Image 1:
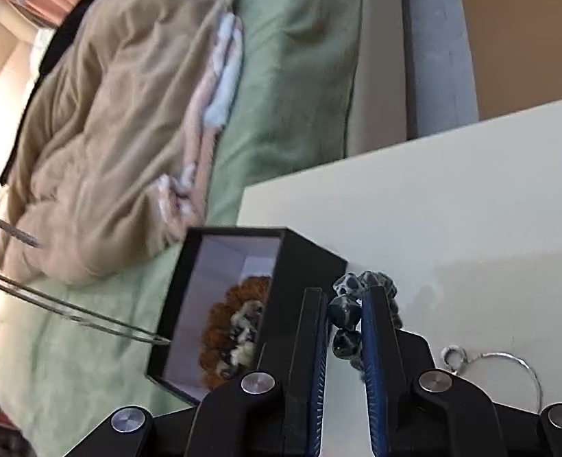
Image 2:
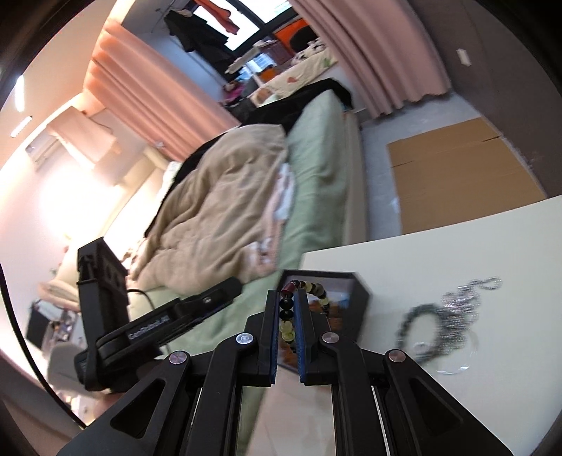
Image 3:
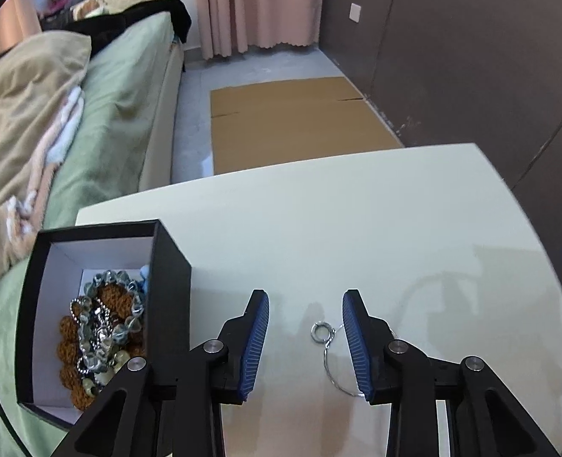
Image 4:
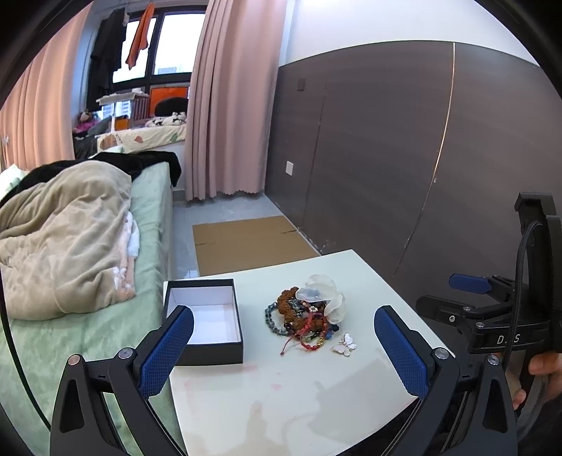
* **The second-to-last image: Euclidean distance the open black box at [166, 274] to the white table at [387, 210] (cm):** 16
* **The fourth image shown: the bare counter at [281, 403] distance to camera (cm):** 22
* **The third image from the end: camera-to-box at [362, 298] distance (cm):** 22
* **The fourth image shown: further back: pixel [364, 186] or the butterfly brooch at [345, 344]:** pixel [364, 186]
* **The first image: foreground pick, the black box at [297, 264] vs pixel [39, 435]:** black box at [297, 264]
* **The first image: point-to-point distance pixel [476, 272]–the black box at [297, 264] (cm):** 10
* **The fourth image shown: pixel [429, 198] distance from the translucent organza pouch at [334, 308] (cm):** 57
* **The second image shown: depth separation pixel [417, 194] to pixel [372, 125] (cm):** 53
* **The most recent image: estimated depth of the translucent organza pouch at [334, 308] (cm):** 30
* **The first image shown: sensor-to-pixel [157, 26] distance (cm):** 57
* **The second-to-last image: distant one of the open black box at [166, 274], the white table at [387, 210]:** white table
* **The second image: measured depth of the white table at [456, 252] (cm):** 19
